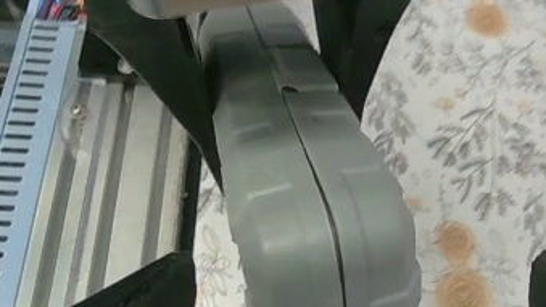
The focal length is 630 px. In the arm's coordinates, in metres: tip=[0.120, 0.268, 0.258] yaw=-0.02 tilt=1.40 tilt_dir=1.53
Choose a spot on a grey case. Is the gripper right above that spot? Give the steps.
Grey case: pixel (319, 216)
Going straight down, the gripper lands at: (353, 283)
Error right in the picture: about -0.010 m
Error up in the picture: about 0.015 m
Picture right, in the arm's axes = (cos(yaw), sin(yaw)) = (cos(-0.02), sin(-0.02)) = (1.000, -0.020)
Picture up, in the arm's axes = (-sin(yaw), cos(yaw)) = (0.020, 1.000)
Move = error right * picture right + error up * picture up = -0.010 * (1.000, -0.020) + 0.015 * (0.020, 1.000) = (-0.010, 0.015) m
New position = tip + move = (0.120, 0.268) + (-0.010, 0.015) = (0.110, 0.283) m
Length of the move = sqrt((-0.010)^2 + 0.015^2) = 0.018 m
Lined up (within 0.02 m)? 0.018 < 0.02, so yes
